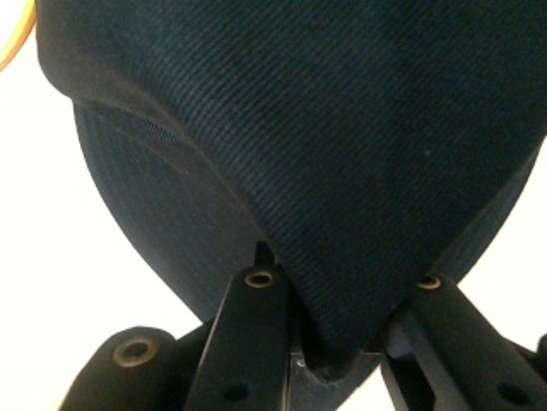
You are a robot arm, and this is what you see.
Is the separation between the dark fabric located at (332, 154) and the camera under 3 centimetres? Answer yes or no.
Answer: no
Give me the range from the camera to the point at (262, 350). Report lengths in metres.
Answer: 0.058 metres
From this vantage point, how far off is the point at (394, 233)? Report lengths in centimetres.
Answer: 7.6 centimetres
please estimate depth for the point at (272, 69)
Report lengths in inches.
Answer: 2.9 inches
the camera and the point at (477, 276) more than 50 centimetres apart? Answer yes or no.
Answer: no
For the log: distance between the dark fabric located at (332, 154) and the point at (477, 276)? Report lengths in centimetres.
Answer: 17.2 centimetres
